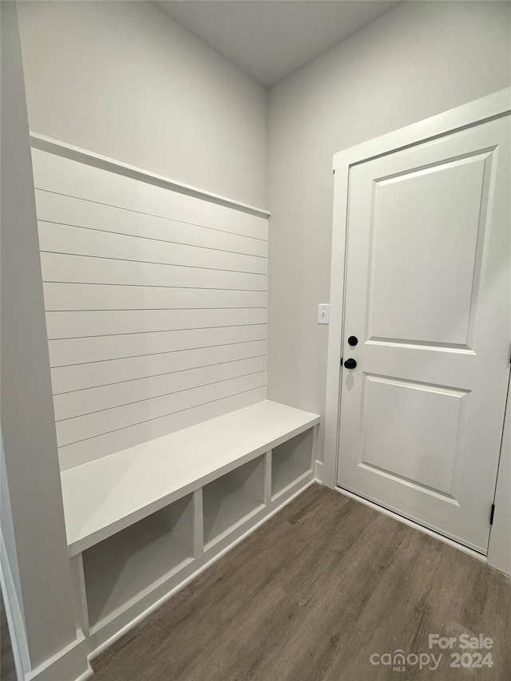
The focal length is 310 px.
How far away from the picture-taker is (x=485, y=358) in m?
1.44

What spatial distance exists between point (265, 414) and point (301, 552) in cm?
82

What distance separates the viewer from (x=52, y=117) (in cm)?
132

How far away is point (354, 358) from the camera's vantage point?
190 centimetres

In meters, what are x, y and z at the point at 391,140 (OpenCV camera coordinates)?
(0.72, -1.05, 1.62)

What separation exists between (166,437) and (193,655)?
0.94m

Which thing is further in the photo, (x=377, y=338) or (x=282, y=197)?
(x=282, y=197)

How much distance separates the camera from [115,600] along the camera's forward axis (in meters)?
1.22

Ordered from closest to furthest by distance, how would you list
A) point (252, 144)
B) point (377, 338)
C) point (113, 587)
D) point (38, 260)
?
point (38, 260)
point (113, 587)
point (377, 338)
point (252, 144)

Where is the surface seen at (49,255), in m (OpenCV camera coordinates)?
(-0.90, -0.38, 1.35)

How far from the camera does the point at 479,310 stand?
1.44 metres

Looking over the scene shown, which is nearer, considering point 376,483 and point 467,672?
point 467,672

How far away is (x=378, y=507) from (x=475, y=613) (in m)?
0.64

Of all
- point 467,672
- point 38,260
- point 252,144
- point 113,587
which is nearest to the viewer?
point 38,260

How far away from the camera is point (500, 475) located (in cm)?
143

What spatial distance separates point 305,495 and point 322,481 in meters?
0.19

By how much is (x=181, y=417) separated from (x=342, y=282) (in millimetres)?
1296

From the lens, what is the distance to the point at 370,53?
1.66 m

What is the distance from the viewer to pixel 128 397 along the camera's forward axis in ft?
5.39

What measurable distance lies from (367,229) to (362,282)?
30 centimetres

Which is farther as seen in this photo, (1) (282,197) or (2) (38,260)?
(1) (282,197)

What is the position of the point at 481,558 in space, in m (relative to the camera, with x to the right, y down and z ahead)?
(1.10, 1.07, 1.51)

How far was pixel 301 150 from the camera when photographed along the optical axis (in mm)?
2020
